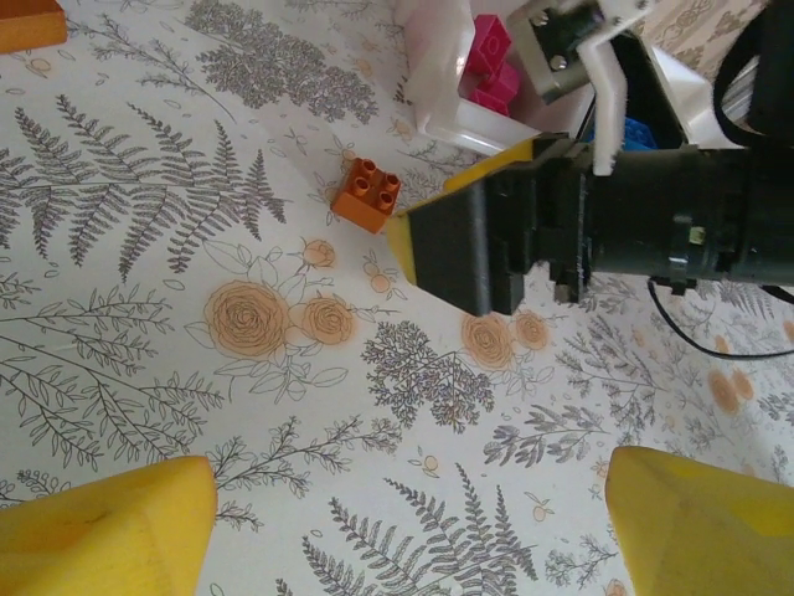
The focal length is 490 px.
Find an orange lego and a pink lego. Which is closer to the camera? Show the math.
Orange lego: pixel (365, 201), depth ≈ 27.6 cm
Pink lego: pixel (491, 40), depth ≈ 38.5 cm
Depths: 27.6 < 38.5
Answer: orange lego
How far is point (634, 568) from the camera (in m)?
0.086
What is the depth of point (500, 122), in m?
0.339
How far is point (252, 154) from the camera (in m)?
0.274
